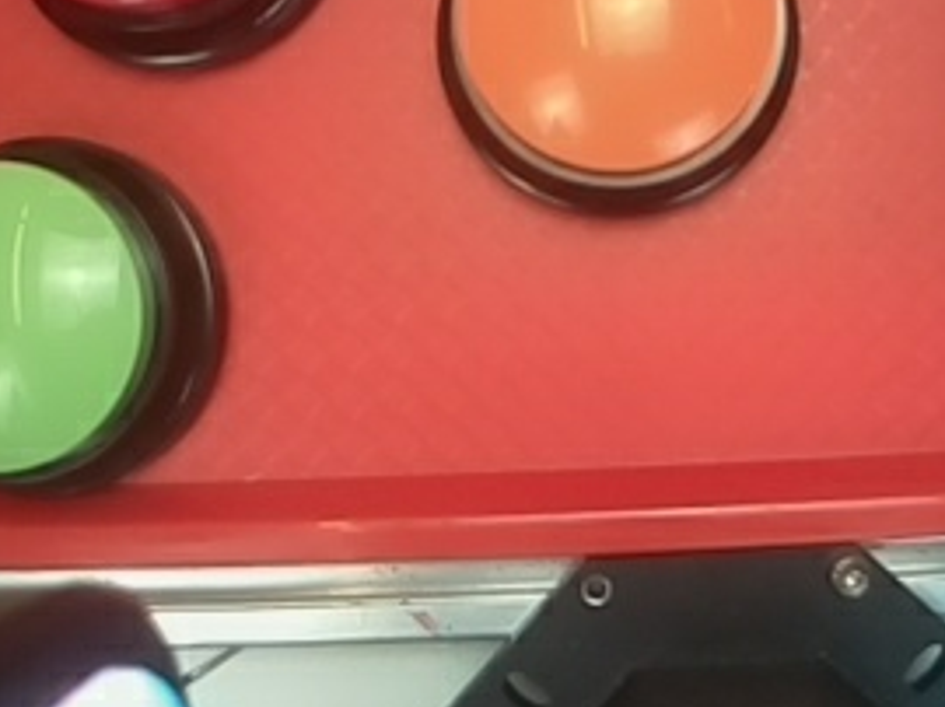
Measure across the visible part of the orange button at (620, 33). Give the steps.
Actual size ~ 7.9 cm
Edges: (442, 33), (789, 33)
Size in pixels = 789 - 442 = 347 px
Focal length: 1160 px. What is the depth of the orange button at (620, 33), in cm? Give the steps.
Depth = focal length * actual size / size in pixels = 1160 * 7.9 / 347 = 26.4 cm
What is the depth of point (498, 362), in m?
0.29
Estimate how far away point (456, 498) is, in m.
0.28
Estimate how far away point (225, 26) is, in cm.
27.6
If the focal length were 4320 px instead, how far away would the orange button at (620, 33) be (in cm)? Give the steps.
Depth = focal length * actual size / size in pixels = 4320 * 7.9 / 347 = 98.4 cm
